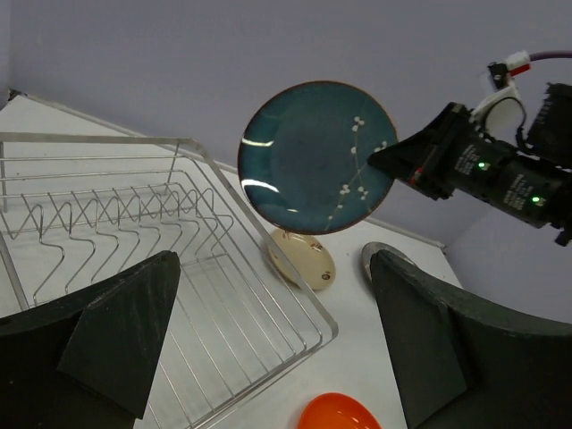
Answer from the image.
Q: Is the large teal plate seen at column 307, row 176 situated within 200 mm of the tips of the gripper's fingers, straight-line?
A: No.
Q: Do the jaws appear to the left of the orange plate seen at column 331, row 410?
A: Yes.
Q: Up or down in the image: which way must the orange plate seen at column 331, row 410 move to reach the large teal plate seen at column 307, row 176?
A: Up.
